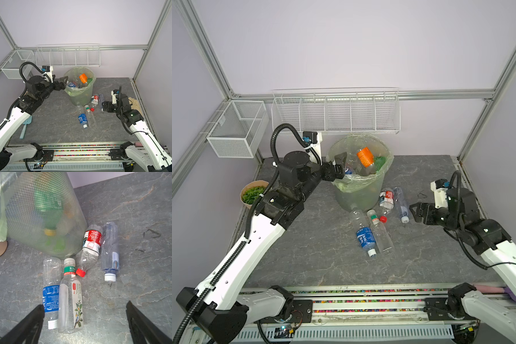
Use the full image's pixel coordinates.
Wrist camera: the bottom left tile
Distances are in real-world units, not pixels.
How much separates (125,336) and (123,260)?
19.7cm

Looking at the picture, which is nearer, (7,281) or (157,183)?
(157,183)

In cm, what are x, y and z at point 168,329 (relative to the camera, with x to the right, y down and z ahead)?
(19.7, 15.9, 23.7)

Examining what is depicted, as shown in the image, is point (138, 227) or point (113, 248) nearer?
point (113, 248)

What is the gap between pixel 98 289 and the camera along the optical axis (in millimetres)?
321

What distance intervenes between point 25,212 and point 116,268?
25.3cm

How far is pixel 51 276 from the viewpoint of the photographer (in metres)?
0.332

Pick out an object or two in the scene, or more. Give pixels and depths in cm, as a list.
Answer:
- blue-labelled bottle (51, 289): 31.1 cm

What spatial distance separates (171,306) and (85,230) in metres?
0.326

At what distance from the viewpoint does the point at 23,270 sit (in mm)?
466

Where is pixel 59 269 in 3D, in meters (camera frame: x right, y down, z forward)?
(-0.100, 0.039, 0.362)

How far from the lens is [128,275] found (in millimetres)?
301

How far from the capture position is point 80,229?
33.4 centimetres

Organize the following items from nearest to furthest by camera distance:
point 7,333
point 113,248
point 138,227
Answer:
point 7,333
point 113,248
point 138,227

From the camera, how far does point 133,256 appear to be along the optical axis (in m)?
0.313

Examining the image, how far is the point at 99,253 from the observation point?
358 mm

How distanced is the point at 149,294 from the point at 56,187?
33.8 centimetres

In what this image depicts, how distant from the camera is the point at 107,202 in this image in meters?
0.416
